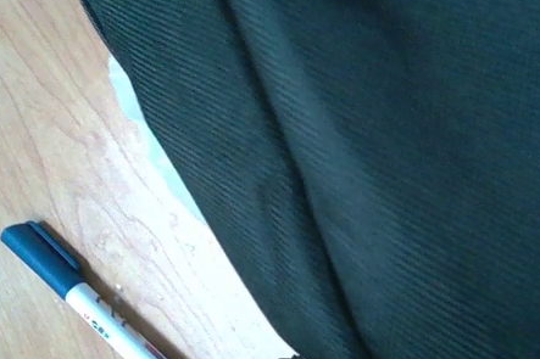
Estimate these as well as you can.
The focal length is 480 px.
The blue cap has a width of 1.4cm.
